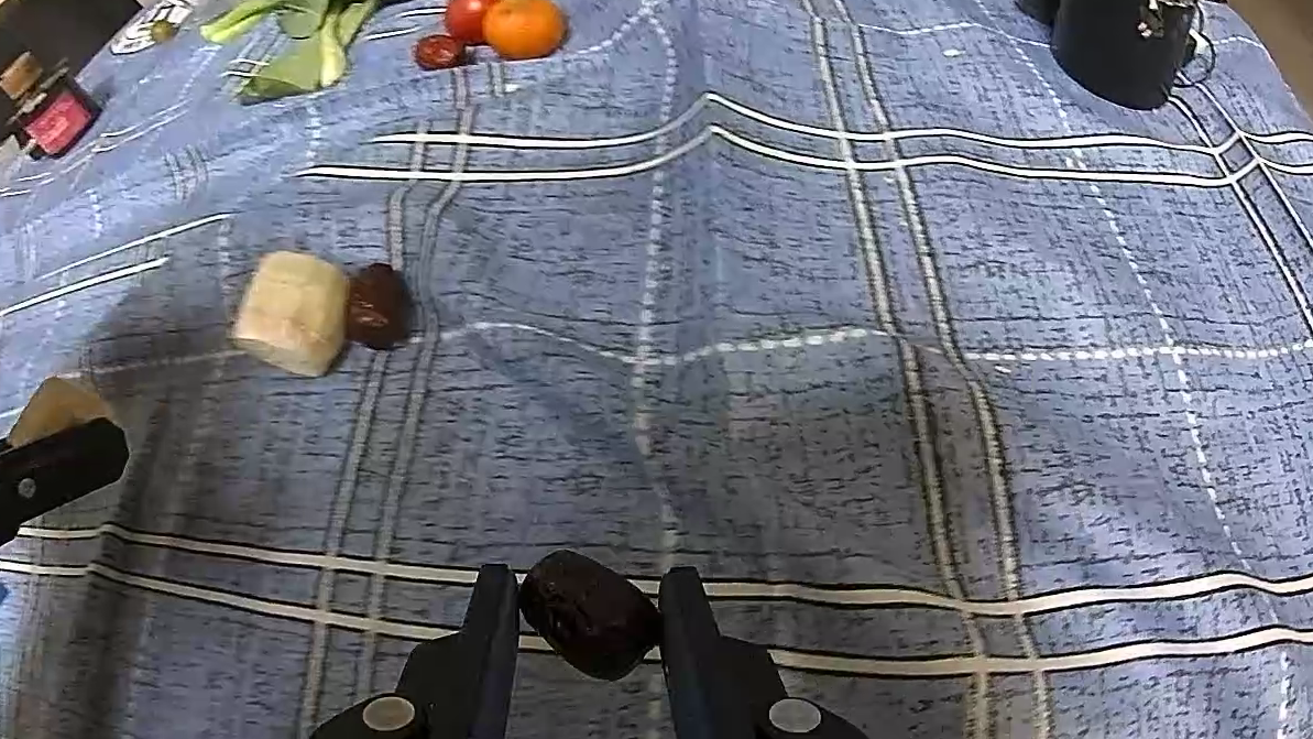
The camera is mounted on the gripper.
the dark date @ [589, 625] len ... 3 centimetres
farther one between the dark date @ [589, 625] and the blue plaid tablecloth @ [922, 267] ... the blue plaid tablecloth
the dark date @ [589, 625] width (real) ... 2 centimetres
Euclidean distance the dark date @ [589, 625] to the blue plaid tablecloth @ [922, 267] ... 13 centimetres
